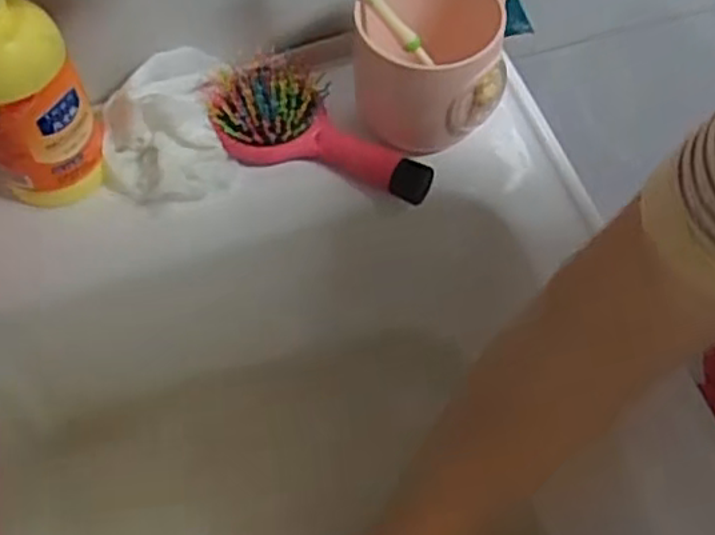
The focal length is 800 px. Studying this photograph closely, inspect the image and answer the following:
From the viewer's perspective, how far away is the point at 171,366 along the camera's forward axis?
499mm

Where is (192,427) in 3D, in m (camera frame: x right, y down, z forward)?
(-0.103, 0.100, 0.505)

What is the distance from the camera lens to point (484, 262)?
20.06 inches

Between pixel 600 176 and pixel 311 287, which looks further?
pixel 600 176

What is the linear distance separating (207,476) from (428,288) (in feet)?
0.600

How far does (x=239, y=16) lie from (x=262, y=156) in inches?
3.70

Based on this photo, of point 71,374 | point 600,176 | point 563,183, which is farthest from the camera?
point 600,176

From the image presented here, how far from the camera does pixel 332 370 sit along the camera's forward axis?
52.6 cm

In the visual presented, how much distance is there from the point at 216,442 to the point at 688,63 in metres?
0.758

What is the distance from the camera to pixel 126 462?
19.31 inches

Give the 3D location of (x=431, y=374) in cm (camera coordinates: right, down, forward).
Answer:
(4.9, 7.0, 52.4)

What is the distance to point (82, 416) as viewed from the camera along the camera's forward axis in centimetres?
48.5

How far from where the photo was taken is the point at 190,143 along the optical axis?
48.7 cm

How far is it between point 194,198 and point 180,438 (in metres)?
0.150

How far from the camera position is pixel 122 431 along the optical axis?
49.3 cm

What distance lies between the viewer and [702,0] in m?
0.633

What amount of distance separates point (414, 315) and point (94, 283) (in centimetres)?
20.0

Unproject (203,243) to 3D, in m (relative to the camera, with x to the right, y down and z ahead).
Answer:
(-0.090, -0.014, 0.472)

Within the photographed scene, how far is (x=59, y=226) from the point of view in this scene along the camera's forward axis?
0.481 meters

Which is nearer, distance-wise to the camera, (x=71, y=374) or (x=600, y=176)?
(x=71, y=374)

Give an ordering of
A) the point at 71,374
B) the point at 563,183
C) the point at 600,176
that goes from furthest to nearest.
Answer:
the point at 600,176 → the point at 563,183 → the point at 71,374
